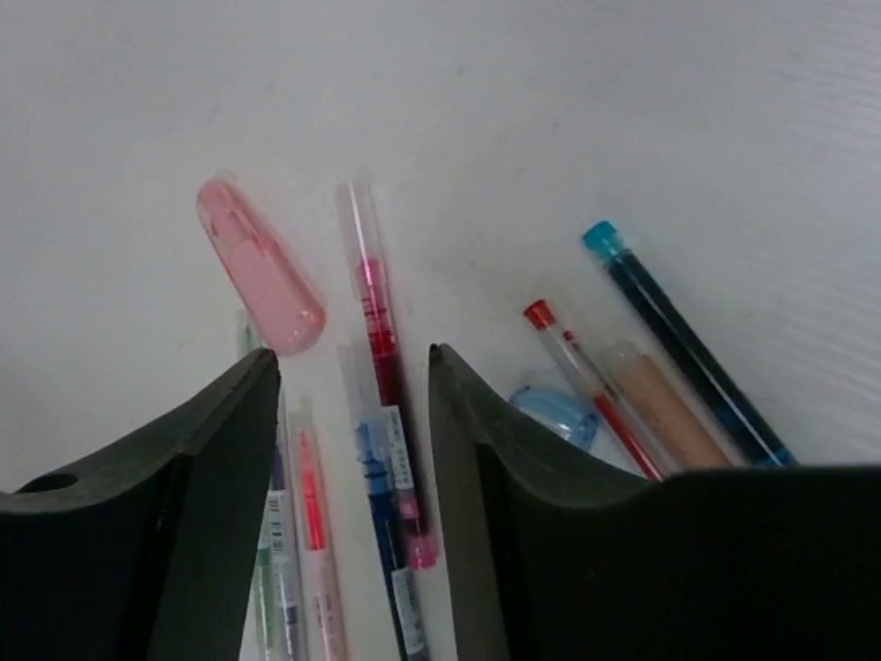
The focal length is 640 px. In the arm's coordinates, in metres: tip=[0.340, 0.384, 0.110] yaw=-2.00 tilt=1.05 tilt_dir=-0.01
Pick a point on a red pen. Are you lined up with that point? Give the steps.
Red pen: at (376, 290)
Going straight down, the gripper lands at: (495, 342)
Gap right in the image: about -0.045 m
Gap up in the image: about 0.018 m
Image right, in the arm's axes = (cos(yaw), sin(yaw)) = (cos(-2.00), sin(-2.00)) = (-0.416, -0.909)
Image up, in the arm's axes = (-sin(yaw), cos(yaw)) = (0.909, -0.416)
Move = gap right * image right + gap up * image up = -0.045 * (-0.416, -0.909) + 0.018 * (0.909, -0.416) = (0.035, 0.033) m
New position = tip + move = (0.340, 0.384) + (0.035, 0.033) = (0.375, 0.417) m
Distance to move = sqrt(0.035^2 + 0.033^2) = 0.048 m
Lined up (within 0.02 m)? 0.048 >= 0.02, so no
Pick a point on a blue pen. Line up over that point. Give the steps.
Blue pen: at (383, 488)
Going straight down, the gripper lands at: (495, 342)
Gap right in the image: about -0.045 m
Gap up in the image: about -0.055 m
Image right, in the arm's axes = (cos(yaw), sin(yaw)) = (cos(-2.00), sin(-2.00)) = (-0.416, -0.909)
Image up, in the arm's axes = (-sin(yaw), cos(yaw)) = (0.909, -0.416)
Move = gap right * image right + gap up * image up = -0.045 * (-0.416, -0.909) + (-0.055) * (0.909, -0.416) = (-0.031, 0.064) m
New position = tip + move = (0.340, 0.384) + (-0.031, 0.064) = (0.309, 0.448) m
Distance to move = sqrt((-0.031)^2 + 0.064^2) = 0.071 m
Already lined up (within 0.02 m)? 0.071 >= 0.02, so no
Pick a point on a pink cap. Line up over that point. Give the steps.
Pink cap: at (261, 264)
Going straight down, the gripper lands at: (495, 342)
Gap right in the image: about -0.097 m
Gap up in the image: about 0.029 m
Image right, in the arm's axes = (cos(yaw), sin(yaw)) = (cos(-2.00), sin(-2.00)) = (-0.416, -0.909)
Image up, in the arm's axes = (-sin(yaw), cos(yaw)) = (0.909, -0.416)
Move = gap right * image right + gap up * image up = -0.097 * (-0.416, -0.909) + 0.029 * (0.909, -0.416) = (0.067, 0.076) m
New position = tip + move = (0.340, 0.384) + (0.067, 0.076) = (0.407, 0.460) m
Distance to move = sqrt(0.067^2 + 0.076^2) = 0.101 m
Already lined up (within 0.02 m)? 0.101 >= 0.02, so no
